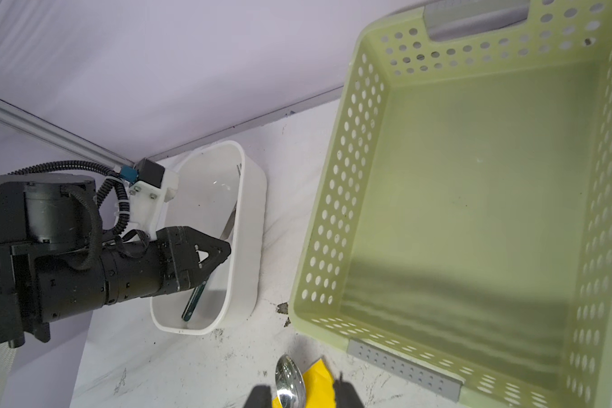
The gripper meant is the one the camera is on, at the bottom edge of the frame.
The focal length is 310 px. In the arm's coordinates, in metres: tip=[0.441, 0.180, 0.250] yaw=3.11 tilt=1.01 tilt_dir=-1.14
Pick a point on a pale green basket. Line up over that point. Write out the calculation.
Pale green basket: pixel (467, 259)
Going straight down, the gripper lands at: (420, 377)
Offset right in the image ≈ 0.036 m
Offset up in the image ≈ 0.089 m
Image right, in the arm's axes = (cos(yaw), sin(yaw)) = (cos(3.11), sin(3.11)) = (-1.000, 0.032)
Image up, in the arm's axes = (-sin(yaw), cos(yaw)) = (-0.032, -1.000)
Move = offset right × image right + offset up × image up = 0.036 × (-1.000, 0.032) + 0.089 × (-0.032, -1.000) = (-0.039, -0.088) m
Target = tip + move = (0.441, 0.180) + (-0.039, -0.088) = (0.402, 0.092) m
Distance to move = √((-0.039)² + (-0.088)²) = 0.096 m
Already lined up (within 0.02 m)? 0.096 ≥ 0.02, so no
